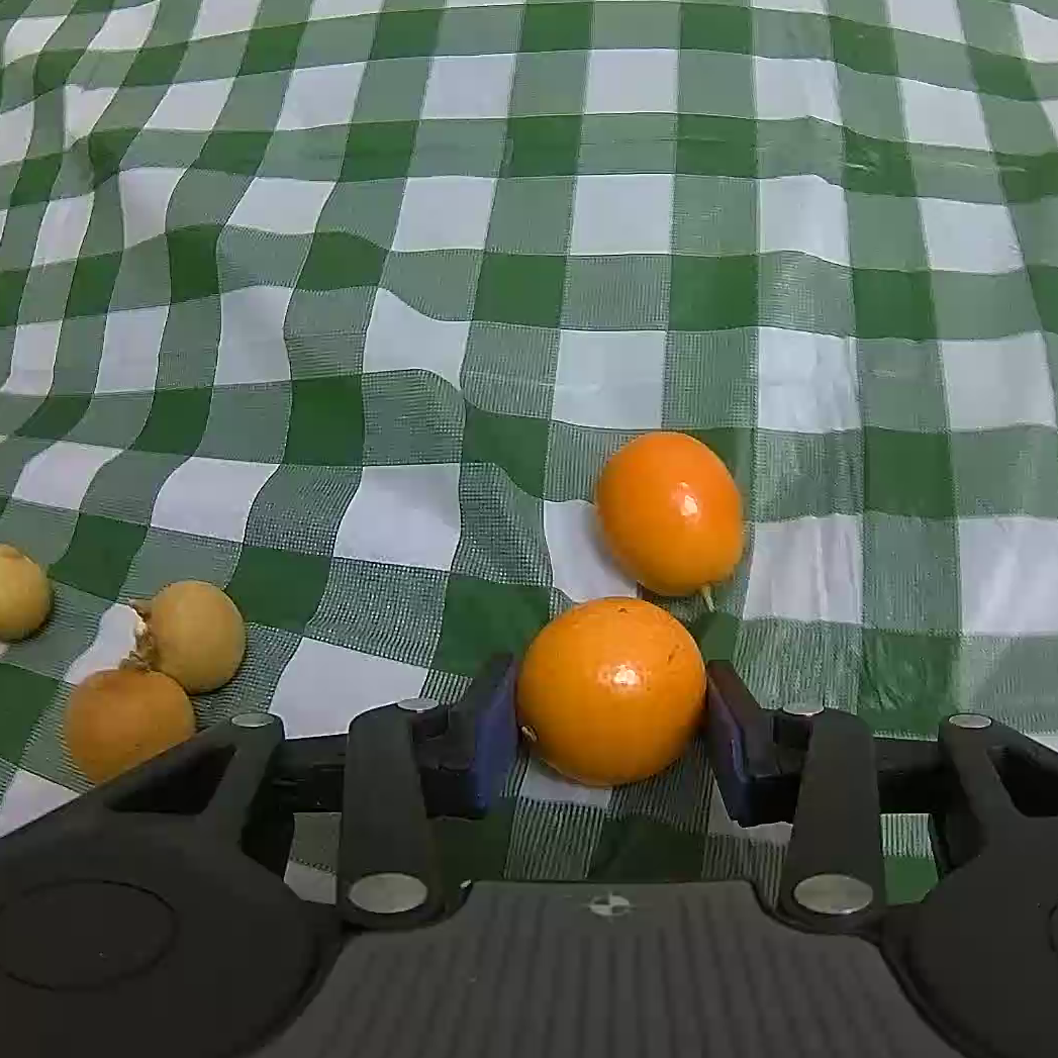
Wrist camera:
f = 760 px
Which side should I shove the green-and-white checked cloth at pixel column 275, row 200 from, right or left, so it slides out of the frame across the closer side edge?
right
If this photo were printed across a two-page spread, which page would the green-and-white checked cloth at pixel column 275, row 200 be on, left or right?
left
